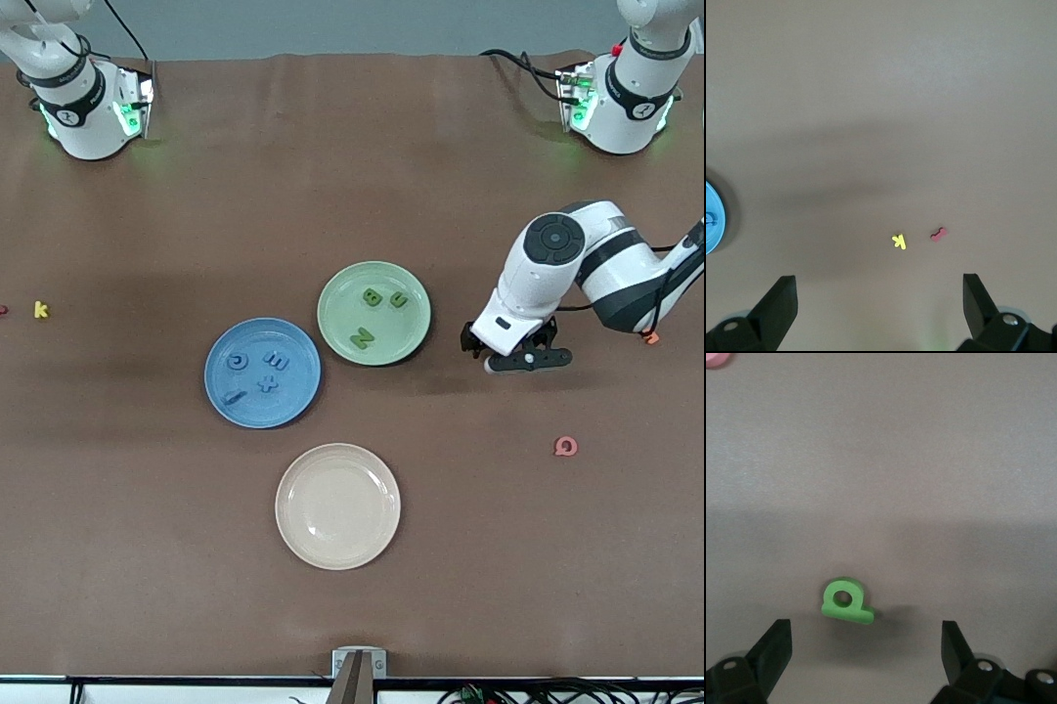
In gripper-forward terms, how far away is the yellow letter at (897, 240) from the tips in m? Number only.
0.400
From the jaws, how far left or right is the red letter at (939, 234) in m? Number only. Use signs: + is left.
-0.097
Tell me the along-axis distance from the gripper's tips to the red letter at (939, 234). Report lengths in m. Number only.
0.400
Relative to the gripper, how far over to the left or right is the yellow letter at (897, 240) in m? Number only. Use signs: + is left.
-0.012
